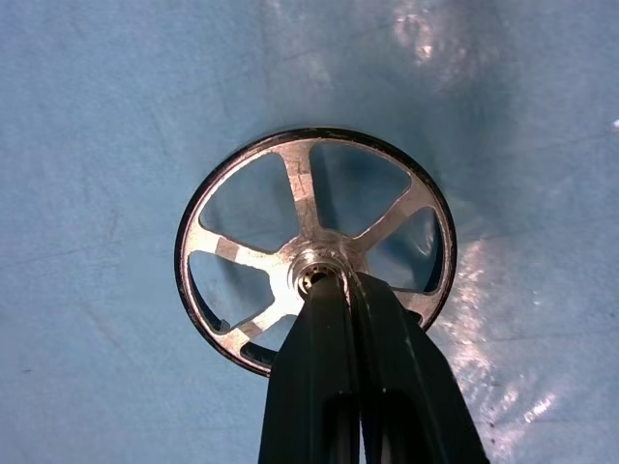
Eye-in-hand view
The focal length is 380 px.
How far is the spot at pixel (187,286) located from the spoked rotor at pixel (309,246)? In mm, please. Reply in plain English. The distance separating the spot at pixel (187,286) and the spoked rotor at pixel (309,246) is roughly 44 millimeters.
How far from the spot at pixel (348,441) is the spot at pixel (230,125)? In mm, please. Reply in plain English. The vector from the spot at pixel (230,125) to the spot at pixel (348,441) has a length of 101 millimeters.
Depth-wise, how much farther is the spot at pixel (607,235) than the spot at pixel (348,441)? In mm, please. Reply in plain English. Along the optical axis, the spot at pixel (607,235) is offset behind the spot at pixel (348,441) by 52 millimeters.
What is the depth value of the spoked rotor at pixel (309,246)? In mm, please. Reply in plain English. The distance between the camera and the spoked rotor at pixel (309,246) comes out to 106 millimeters.
